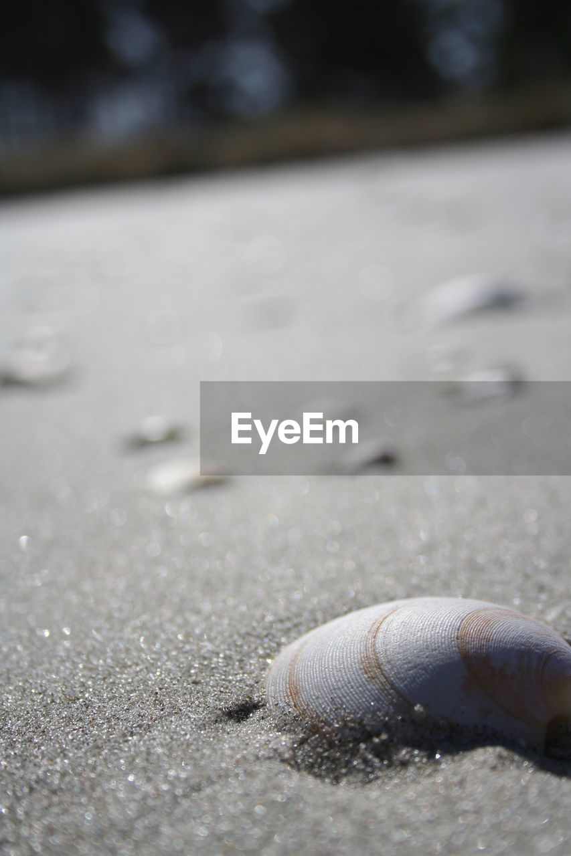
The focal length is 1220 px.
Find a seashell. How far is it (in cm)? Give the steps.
Position in the image: (470, 297)
Endpoints: (422, 305), (521, 289)
Size in pixels = √((521 - 422)² + (305 - 289)²) = 100 px
Real size ≈ 5.5 cm
Distance from the camera = focal length × real size / size in pixels = 1220 × 5.5 / 100 = 67.1 cm
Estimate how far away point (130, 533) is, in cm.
47.7
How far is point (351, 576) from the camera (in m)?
0.437
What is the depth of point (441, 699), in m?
0.365
